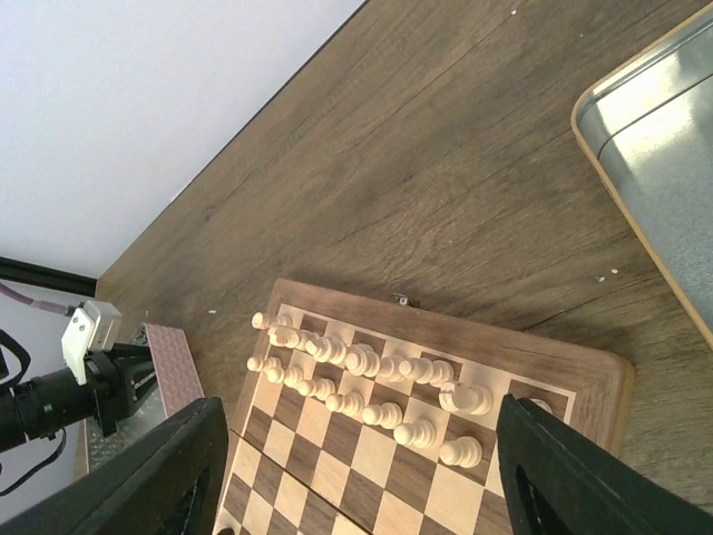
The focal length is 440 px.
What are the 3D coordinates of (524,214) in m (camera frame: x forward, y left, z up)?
(0.288, -0.113, 0.035)

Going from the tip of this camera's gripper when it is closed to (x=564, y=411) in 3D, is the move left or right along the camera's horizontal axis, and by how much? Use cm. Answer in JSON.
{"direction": "right", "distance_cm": 10.4}

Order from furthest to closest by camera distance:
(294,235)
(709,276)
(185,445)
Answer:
(294,235) → (709,276) → (185,445)

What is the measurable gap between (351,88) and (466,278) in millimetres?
259

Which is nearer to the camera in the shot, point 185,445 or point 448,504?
point 185,445

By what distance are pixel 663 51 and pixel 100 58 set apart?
55.7cm

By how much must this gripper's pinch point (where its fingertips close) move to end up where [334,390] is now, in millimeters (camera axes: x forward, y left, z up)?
(226, 16, -56)

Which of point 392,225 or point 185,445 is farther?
point 392,225

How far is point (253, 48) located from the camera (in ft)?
1.745

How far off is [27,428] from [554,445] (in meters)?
0.491

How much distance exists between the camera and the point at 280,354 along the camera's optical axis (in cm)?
37.5

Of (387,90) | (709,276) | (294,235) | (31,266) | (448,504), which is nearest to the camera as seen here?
(709,276)

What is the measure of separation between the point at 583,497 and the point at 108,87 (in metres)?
0.641

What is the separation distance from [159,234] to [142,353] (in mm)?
254

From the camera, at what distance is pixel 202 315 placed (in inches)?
20.83

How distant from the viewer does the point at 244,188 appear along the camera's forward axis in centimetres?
54.4

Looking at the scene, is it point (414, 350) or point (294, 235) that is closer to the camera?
point (414, 350)

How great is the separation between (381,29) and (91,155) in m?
0.449

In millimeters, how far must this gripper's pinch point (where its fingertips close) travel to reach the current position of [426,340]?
194

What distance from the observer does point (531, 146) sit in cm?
29.7

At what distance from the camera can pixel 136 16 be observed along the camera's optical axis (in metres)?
0.476

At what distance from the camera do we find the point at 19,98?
53.1 cm

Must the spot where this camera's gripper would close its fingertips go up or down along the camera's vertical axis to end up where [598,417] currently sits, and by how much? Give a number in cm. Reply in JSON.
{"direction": "down", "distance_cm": 3.8}

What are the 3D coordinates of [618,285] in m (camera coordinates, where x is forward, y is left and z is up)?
(0.239, -0.147, -0.010)

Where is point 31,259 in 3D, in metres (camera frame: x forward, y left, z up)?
(0.782, 0.587, 0.015)

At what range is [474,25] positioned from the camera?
36.2 cm

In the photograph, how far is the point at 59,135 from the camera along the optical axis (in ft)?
1.909
